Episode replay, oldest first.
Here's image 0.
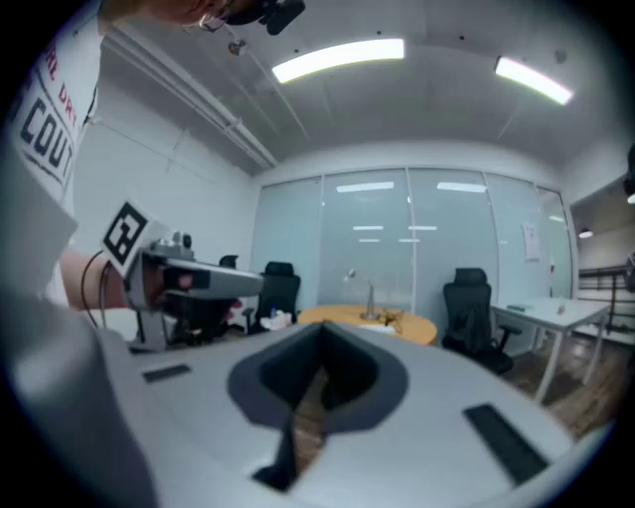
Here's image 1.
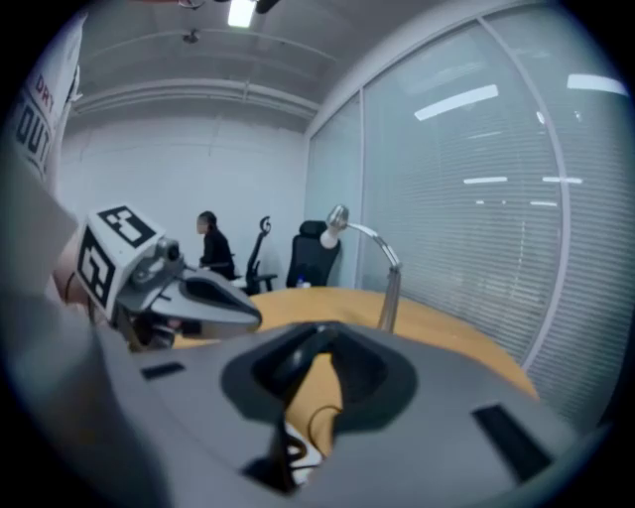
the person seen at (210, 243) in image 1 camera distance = 1.24 metres
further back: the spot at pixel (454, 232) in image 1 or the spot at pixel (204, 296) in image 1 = The spot at pixel (454, 232) in image 1
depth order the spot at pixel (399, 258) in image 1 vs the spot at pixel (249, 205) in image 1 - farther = The spot at pixel (249, 205) in image 1
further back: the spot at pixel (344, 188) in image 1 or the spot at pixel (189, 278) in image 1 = The spot at pixel (344, 188) in image 1
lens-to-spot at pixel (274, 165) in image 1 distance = 1.92 metres
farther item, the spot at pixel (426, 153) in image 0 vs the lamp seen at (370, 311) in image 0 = The spot at pixel (426, 153) in image 0
